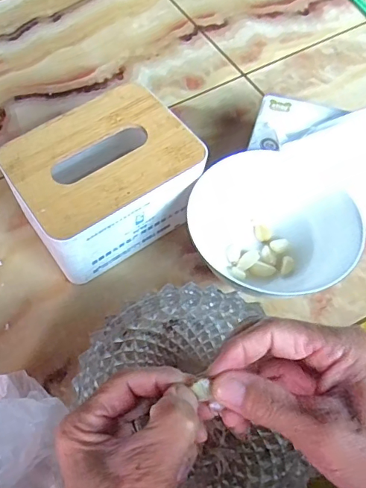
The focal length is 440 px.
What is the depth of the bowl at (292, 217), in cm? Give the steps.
Edges: (186, 222), (364, 222)
Actual size ≈ 16.3 cm
Size in pixels = 364 - 186 = 178 px
Distance from the camera = focal length * actual size / size in pixels = 440 * 16.3 / 178 = 40.3 cm
